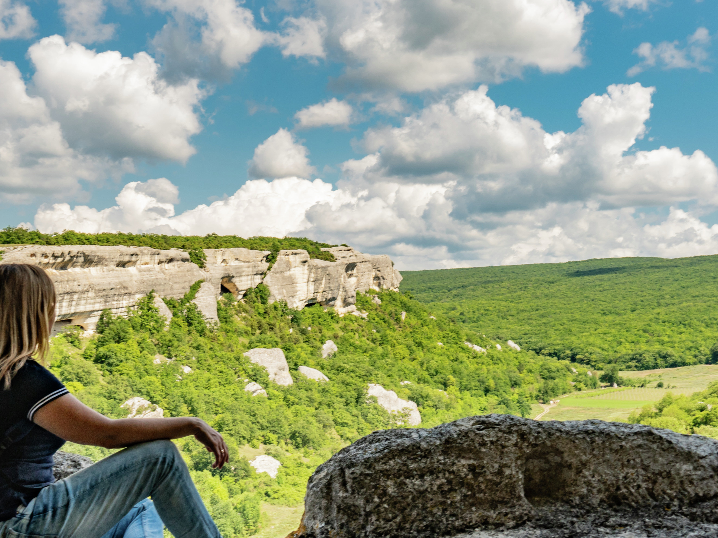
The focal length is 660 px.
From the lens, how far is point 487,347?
4874 cm

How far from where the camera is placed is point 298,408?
3081cm

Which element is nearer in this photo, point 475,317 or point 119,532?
point 119,532

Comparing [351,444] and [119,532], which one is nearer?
[119,532]

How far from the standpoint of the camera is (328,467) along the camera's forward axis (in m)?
3.86

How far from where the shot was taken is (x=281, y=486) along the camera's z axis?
23906mm

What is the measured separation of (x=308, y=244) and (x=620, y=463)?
39.5 m

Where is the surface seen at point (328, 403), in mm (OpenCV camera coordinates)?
(-1576, 6616, 32172)

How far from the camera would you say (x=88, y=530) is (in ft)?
8.77

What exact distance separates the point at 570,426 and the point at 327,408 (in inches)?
1111

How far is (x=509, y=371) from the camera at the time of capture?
45.0 metres

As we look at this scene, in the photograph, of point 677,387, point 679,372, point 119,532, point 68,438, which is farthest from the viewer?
point 679,372

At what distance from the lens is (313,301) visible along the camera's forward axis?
41.0 metres

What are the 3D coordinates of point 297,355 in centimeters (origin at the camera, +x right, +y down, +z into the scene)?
(-347, 477, 3615)

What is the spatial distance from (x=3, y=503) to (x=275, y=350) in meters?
31.1

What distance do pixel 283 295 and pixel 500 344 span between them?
20.5m

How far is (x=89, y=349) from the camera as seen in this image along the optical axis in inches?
1060

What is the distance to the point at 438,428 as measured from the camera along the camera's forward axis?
395 centimetres

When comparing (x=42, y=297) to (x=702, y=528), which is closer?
(x=42, y=297)

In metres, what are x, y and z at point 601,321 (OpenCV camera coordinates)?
(22.06, 4.86, 62.33)

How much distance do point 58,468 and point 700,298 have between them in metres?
70.6

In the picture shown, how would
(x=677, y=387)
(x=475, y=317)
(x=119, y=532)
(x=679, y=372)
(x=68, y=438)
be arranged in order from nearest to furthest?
(x=68, y=438) → (x=119, y=532) → (x=677, y=387) → (x=679, y=372) → (x=475, y=317)

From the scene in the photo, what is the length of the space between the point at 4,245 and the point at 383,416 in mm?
18942
